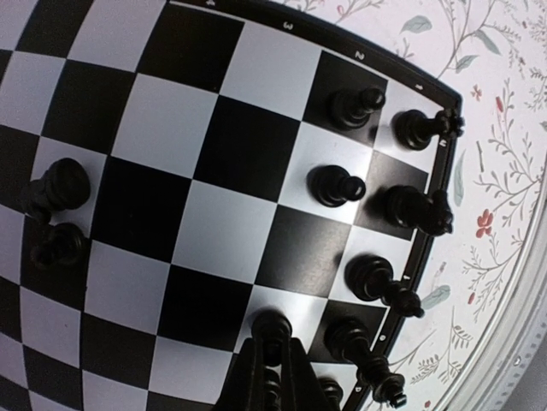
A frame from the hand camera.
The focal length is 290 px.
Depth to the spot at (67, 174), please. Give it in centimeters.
Depth: 8.0 centimeters.
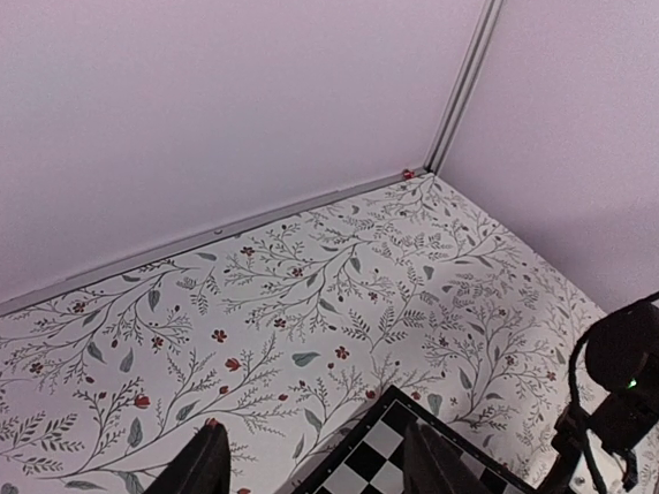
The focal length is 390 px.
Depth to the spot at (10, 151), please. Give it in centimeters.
Depth: 29.6 centimeters.
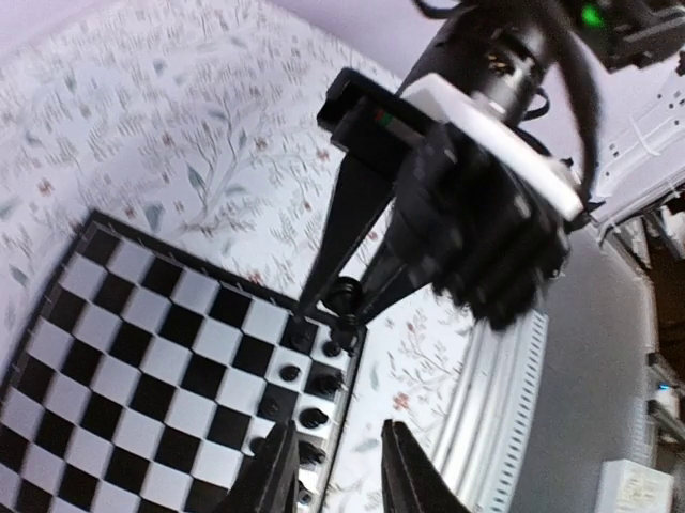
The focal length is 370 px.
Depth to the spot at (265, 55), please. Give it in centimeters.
Depth: 47.4 centimeters.
